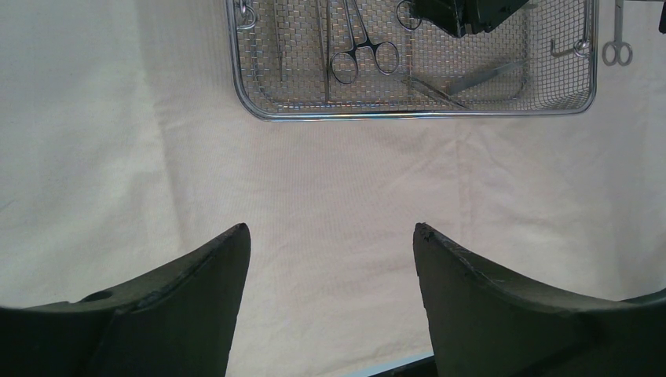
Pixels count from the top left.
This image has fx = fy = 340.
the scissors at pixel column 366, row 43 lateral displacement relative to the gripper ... right: 0.033 metres
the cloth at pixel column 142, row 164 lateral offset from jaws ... left: 0.154 metres
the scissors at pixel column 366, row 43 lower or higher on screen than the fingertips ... higher
